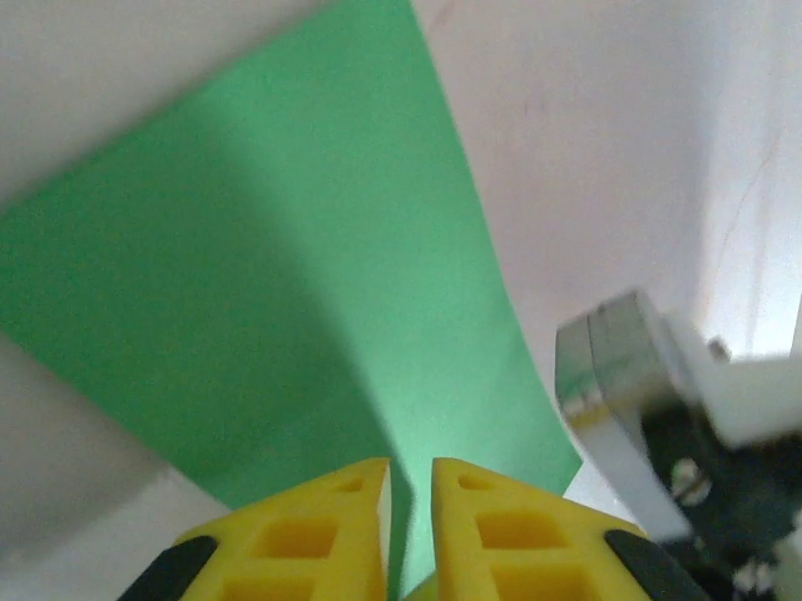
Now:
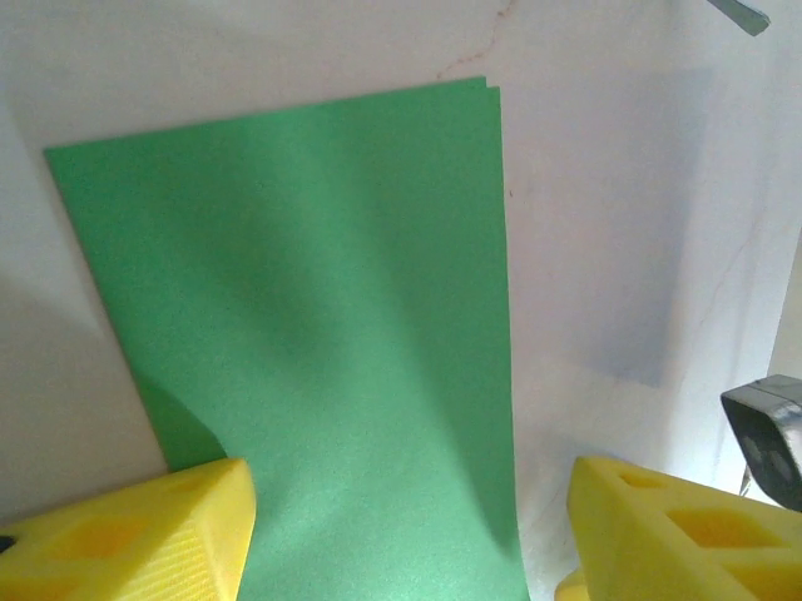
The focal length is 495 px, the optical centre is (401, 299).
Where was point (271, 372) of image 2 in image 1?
[331, 266]
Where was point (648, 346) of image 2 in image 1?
[671, 259]
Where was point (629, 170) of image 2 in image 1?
[639, 83]
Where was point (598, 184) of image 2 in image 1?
[609, 97]
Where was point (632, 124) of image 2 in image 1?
[639, 36]
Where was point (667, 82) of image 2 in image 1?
out of view
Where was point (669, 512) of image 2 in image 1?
on the gripper
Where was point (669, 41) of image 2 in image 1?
out of view
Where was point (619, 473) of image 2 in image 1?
on the gripper
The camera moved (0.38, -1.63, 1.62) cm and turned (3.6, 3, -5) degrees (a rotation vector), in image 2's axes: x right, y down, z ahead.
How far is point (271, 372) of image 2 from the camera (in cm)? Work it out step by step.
Match in image 1: (331, 266)
Lens distortion: small
With the camera's turn undone = (331, 266) rotated by (-3.6, -3, 5) degrees = (306, 290)
Shift in y = 290 − 372 = -82 px
Pixels from centre = 290 − 299 = -9 px
Depth = (focal length × move down − pixels from centre × move ahead) / shift = (495 × (-1.63) − (-9) × 1.62) / (-82) = (-806.85 − (-14.58)) / (-82) = -792.27 / (-82) = 9.7 cm
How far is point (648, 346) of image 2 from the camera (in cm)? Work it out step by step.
Match in image 1: (671, 259)
Lens distortion: small
With the camera's turn undone = (671, 259) rotated by (-3.6, -3, 5) degrees = (639, 313)
Shift in y = 313 − 346 = -33 px
Pixels from centre = 313 − 299 = 14 px
Depth = (focal length × move down − pixels from centre × move ahead) / shift = (495 × (-1.63) − 14 × 1.62) / (-33) = (-806.85 − 22.68) / (-33) = -829.53 / (-33) = 25.1 cm
